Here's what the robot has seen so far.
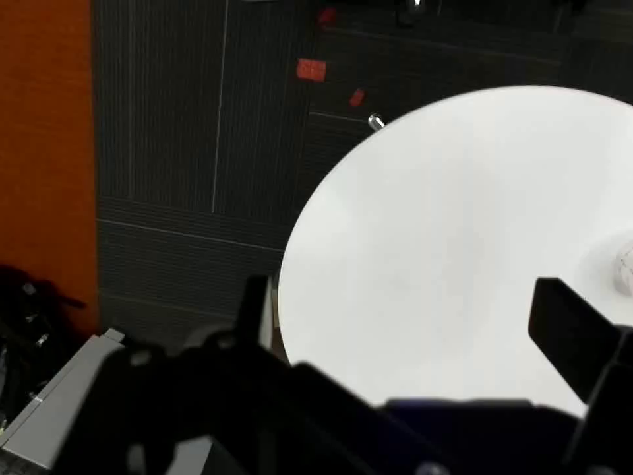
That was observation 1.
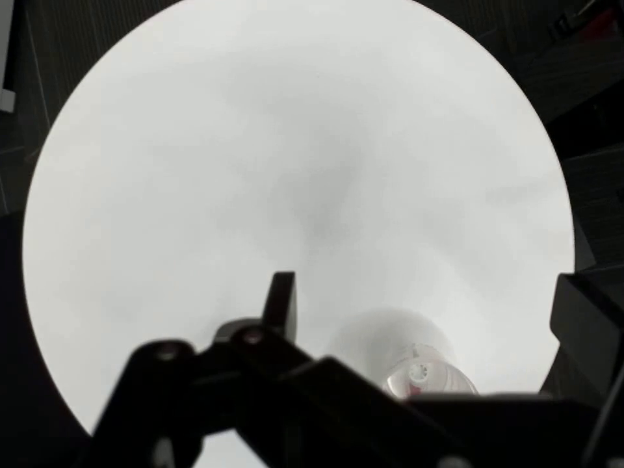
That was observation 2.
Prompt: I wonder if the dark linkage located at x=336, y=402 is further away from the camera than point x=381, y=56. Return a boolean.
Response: false

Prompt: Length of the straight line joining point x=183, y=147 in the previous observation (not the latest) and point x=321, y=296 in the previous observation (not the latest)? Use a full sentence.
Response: The direct distance between point x=183, y=147 in the previous observation (not the latest) and point x=321, y=296 in the previous observation (not the latest) works out to 83 centimetres.

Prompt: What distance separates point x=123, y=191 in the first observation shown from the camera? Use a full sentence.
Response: The distance between the lens and point x=123, y=191 in the first observation shown is 140 centimetres.

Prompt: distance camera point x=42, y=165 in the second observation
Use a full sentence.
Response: The camera sees point x=42, y=165 in the second observation at a depth of 55 centimetres.

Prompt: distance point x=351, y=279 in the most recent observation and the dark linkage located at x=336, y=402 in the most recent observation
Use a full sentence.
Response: Going straight from point x=351, y=279 in the most recent observation to the dark linkage located at x=336, y=402 in the most recent observation covers 42 centimetres.

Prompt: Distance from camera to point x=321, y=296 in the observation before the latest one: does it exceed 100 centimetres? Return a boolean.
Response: false

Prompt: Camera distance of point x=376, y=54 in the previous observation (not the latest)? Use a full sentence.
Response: Looking through the camera, point x=376, y=54 in the previous observation (not the latest) is about 120 centimetres away.

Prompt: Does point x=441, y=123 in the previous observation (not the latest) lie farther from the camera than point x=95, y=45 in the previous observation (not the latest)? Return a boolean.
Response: false

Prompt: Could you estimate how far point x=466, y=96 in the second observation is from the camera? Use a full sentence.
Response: Point x=466, y=96 in the second observation has a depth from the camera of 48 centimetres.

